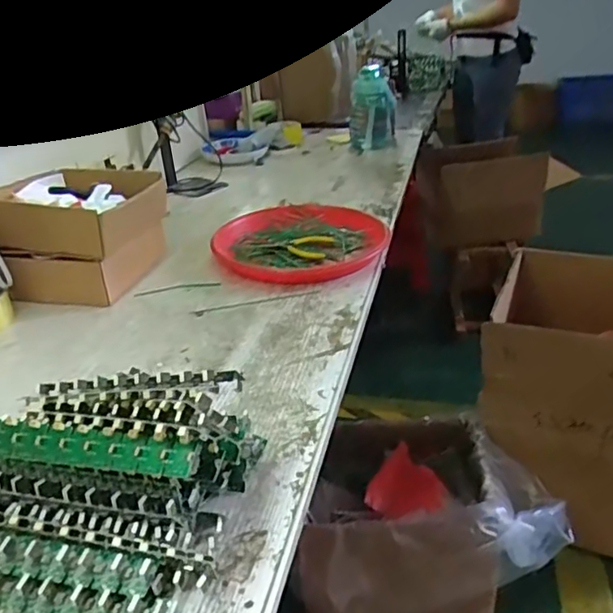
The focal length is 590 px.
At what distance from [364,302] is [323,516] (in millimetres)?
443

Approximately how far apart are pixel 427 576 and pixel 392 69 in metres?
1.987

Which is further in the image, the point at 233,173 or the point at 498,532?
the point at 233,173

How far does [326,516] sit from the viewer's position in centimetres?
106.4

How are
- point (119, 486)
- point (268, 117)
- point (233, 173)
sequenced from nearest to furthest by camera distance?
point (119, 486) < point (233, 173) < point (268, 117)

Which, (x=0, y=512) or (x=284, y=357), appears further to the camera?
(x=284, y=357)

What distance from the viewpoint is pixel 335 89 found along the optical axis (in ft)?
6.234

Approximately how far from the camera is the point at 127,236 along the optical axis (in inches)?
34.57

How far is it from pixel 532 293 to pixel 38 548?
1.313m

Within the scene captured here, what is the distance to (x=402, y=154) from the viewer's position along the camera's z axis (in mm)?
1569

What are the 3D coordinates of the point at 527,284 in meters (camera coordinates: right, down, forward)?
(0.555, -0.056, 1.494)

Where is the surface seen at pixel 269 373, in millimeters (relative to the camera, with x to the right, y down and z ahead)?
(-43, 79, 700)

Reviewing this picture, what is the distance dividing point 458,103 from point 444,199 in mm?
982

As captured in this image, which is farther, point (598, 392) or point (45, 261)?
point (598, 392)

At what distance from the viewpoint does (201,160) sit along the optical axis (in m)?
1.498

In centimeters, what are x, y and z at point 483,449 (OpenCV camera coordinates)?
(34.0, 27.5, 114.0)

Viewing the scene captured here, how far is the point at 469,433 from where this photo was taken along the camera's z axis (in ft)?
3.889

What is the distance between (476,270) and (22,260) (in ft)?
4.810

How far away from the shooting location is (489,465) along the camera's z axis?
43.84 inches

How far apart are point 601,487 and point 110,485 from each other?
1.041 m

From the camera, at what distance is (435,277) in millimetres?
2149

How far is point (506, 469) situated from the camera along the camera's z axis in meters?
1.104

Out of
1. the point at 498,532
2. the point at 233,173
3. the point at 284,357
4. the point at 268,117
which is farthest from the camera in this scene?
the point at 268,117
